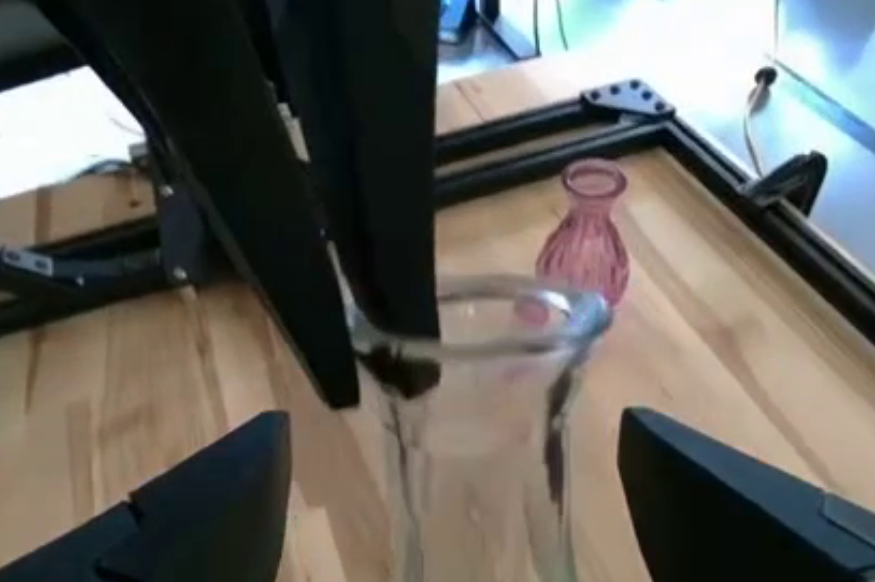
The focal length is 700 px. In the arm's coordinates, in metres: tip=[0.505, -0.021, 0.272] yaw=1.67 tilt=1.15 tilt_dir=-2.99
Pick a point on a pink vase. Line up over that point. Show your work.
Pink vase: at (583, 256)
Where the gripper would land: (461, 435)
Offset right in the image ≈ 0.085 m
Offset up in the image ≈ 0.271 m
Image right, in the arm's axes = (cos(yaw), sin(yaw)) = (cos(1.67), sin(1.67)) = (-0.099, 0.995)
Image up, in the arm's axes = (-sin(yaw), cos(yaw)) = (-0.995, -0.099)
Move = offset right × image right + offset up × image up = 0.085 × (-0.099, 0.995) + 0.271 × (-0.995, -0.099) = (-0.278, 0.058) m
New position = tip + move = (0.505, -0.021) + (-0.278, 0.058) = (0.227, 0.037) m
Distance to move = √((-0.278)² + 0.058²) = 0.284 m
Lined up before the move (within 0.02 m)? 0.284 ≥ 0.02, so no
